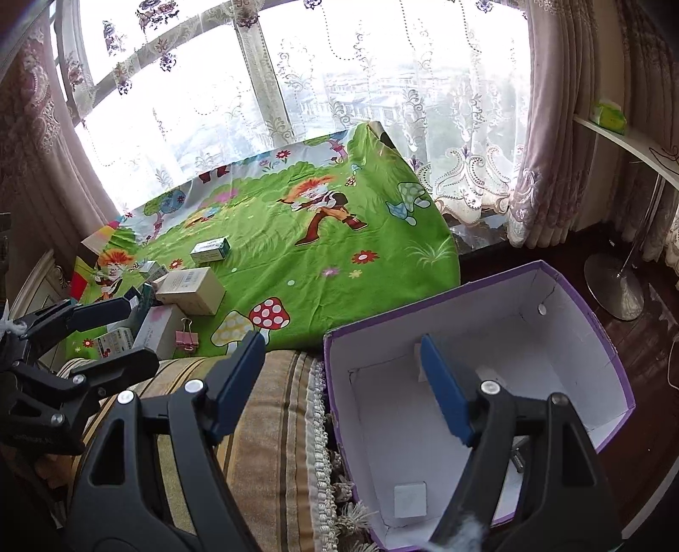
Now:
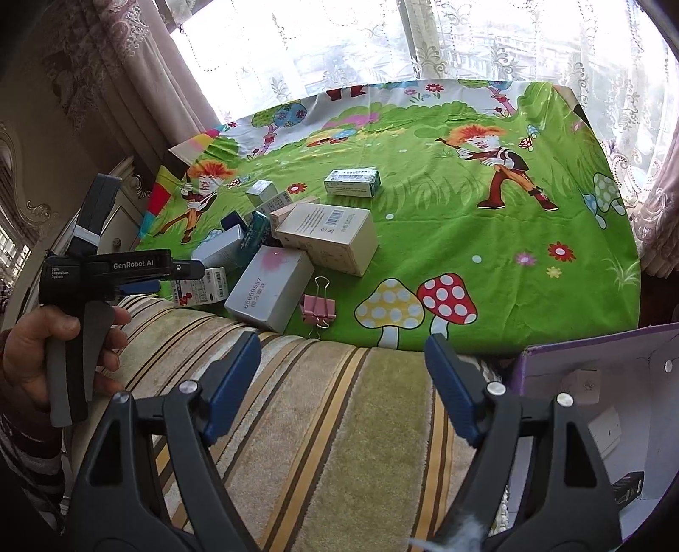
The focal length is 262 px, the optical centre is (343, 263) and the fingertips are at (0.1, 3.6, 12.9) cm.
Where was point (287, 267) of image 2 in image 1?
[165, 316]
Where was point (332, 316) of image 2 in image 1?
[196, 344]
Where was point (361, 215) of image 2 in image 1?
[204, 270]
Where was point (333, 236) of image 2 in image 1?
[188, 288]
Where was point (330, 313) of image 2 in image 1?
[194, 341]
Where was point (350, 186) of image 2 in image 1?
[207, 253]
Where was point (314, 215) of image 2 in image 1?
[178, 278]
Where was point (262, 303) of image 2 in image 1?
[152, 343]
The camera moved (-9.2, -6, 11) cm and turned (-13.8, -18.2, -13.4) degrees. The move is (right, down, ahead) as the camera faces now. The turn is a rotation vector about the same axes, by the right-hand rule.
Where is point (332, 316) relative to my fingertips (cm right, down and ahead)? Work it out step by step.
Same point in image 1: (196, 344)
Lens distortion: too large to triangulate
Depth by eye ≈ 24.7 cm
Right of the camera = (x - centre x) * depth / focal length = (332 - 343) * 24.7 / 262 = -1.0 cm
Down from the camera = (y - centre y) * depth / focal length = (316 - 263) * 24.7 / 262 = 5.0 cm
From the fingertips = (right, down, depth) - fingertips = (-1.0, 5.0, 24.7) - (0.1, 3.6, 12.9) = (-1.1, 1.4, 11.8) cm
Would closing now pinch that exact spot? no
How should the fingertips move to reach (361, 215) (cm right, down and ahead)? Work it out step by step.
Same point in image 1: (204, 270)
Lens distortion: too large to triangulate
Depth by eye ≈ 26.0 cm
Right of the camera = (x - centre x) * depth / focal length = (361 - 343) * 26.0 / 262 = 1.8 cm
Down from the camera = (y - centre y) * depth / focal length = (215 - 263) * 26.0 / 262 = -4.8 cm
From the fingertips = (right, down, depth) - fingertips = (1.8, -4.8, 26.0) - (0.1, 3.6, 12.9) = (1.7, -8.4, 13.1) cm
Would closing now pinch that exact spot? no
